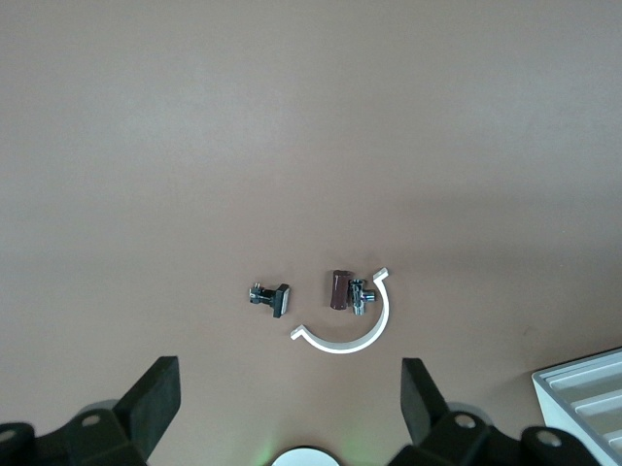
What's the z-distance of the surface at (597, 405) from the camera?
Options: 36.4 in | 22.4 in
22.4 in
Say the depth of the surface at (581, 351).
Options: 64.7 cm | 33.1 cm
64.7 cm
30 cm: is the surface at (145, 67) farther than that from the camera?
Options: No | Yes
Yes
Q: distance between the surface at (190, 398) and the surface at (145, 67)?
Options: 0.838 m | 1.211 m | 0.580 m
0.580 m
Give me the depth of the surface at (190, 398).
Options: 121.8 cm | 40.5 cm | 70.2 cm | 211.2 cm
70.2 cm
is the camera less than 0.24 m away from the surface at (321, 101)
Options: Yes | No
No
